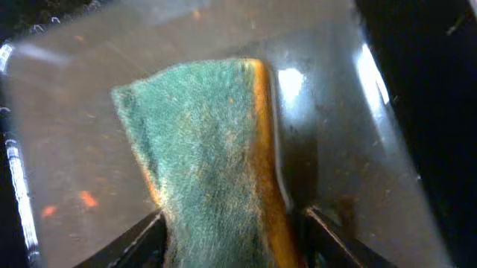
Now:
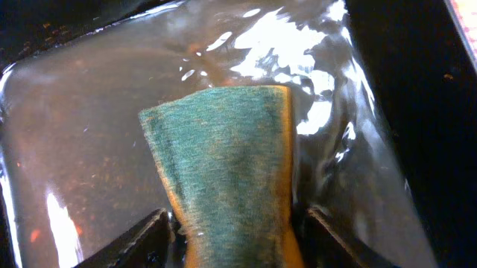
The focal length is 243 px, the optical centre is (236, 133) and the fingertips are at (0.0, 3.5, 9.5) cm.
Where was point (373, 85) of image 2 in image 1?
[374, 50]
